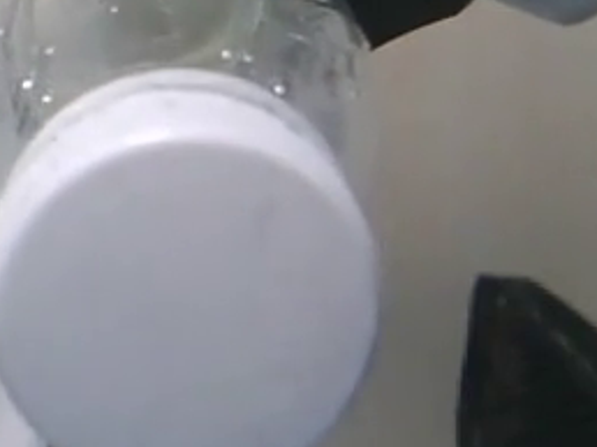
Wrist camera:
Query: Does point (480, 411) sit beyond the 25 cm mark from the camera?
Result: no
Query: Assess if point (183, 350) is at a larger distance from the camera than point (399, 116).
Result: no
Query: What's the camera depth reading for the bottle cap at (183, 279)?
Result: From where the picture was taken, the bottle cap at (183, 279) is about 11.1 cm away.
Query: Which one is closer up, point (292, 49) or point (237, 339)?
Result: Comparing point (292, 49) with point (237, 339), the nearer to the camera is point (237, 339).
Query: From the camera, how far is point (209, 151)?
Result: The estimated depth of point (209, 151) from the camera is 10.8 cm.
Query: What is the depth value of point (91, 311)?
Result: Point (91, 311) has a depth from the camera of 11.1 cm.
